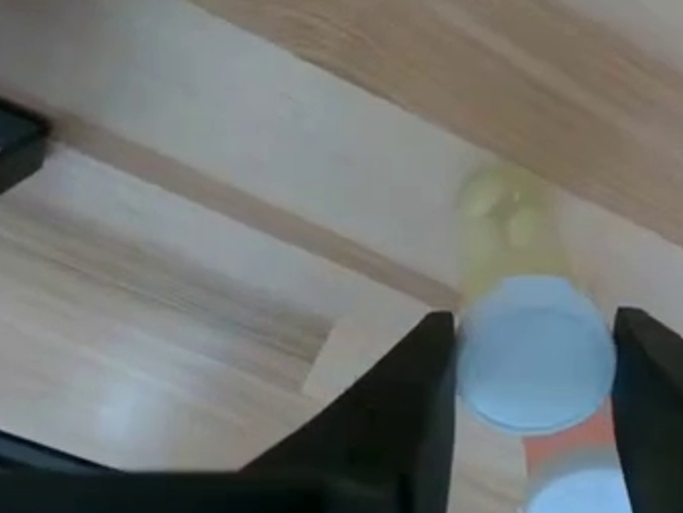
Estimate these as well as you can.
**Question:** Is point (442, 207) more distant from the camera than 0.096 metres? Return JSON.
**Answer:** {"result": true}

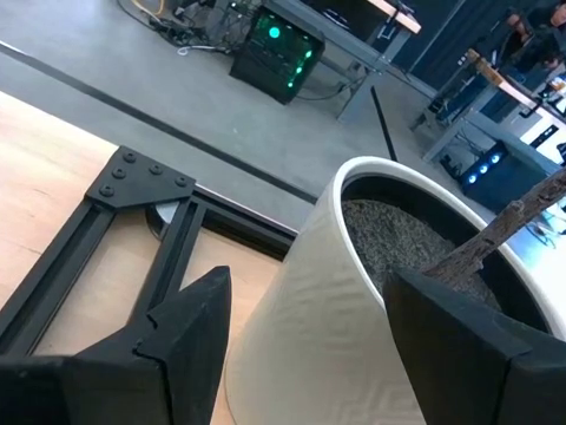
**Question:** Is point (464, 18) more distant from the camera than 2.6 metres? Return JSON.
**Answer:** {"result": true}

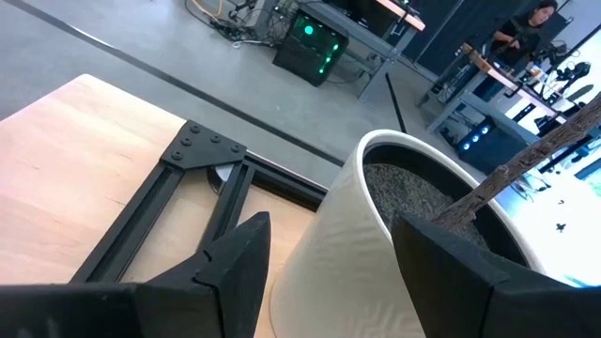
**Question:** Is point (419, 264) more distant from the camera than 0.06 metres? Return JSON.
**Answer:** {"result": true}

